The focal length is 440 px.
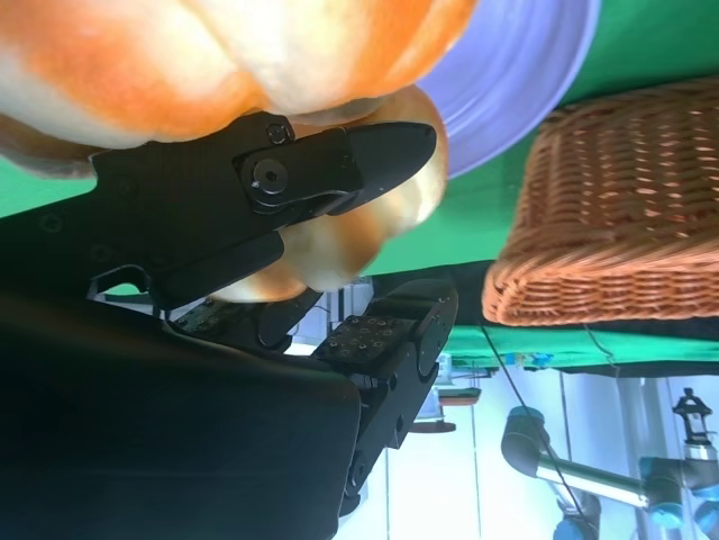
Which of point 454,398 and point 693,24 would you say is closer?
point 693,24

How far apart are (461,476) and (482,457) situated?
0.392 ft

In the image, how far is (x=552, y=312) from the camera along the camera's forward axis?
314mm

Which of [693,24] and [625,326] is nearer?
[693,24]

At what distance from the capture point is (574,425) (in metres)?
1.691

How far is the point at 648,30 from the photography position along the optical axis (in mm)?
159

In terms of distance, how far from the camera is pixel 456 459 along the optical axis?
1836 mm

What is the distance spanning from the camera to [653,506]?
1118 millimetres

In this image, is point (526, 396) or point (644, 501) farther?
point (526, 396)

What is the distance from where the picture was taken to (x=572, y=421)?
1.696m

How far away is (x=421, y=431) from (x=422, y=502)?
94.3 centimetres

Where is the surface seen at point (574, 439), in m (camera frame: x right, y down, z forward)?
(0.815, 0.660, 1.681)

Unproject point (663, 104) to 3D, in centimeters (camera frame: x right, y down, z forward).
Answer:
(12.8, -7.1, 18.5)

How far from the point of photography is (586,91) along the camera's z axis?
193mm

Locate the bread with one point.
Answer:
[225,55]

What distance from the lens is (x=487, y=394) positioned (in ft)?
6.135

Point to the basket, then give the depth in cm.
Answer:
(617, 214), 16.3 cm

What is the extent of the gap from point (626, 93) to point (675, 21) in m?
0.039

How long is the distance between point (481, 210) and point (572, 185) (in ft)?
0.501
